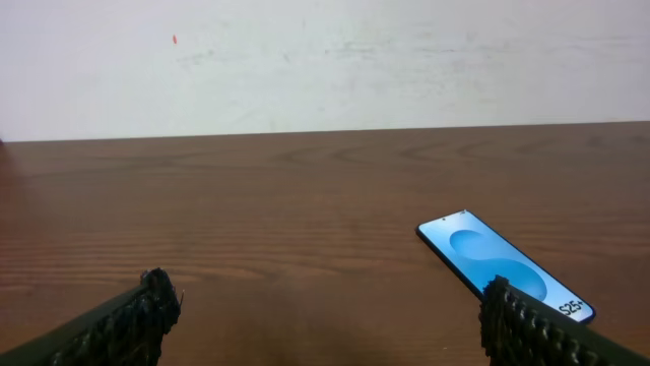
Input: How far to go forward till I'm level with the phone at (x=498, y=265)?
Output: The approach-axis offset between the TCP and the phone at (x=498, y=265) is 17.7 cm.
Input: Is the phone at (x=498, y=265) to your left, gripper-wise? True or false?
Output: False.
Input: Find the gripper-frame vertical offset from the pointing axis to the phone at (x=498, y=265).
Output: The up/down offset of the phone at (x=498, y=265) from the tool axis, in the gripper frame, is 13.7 cm down.
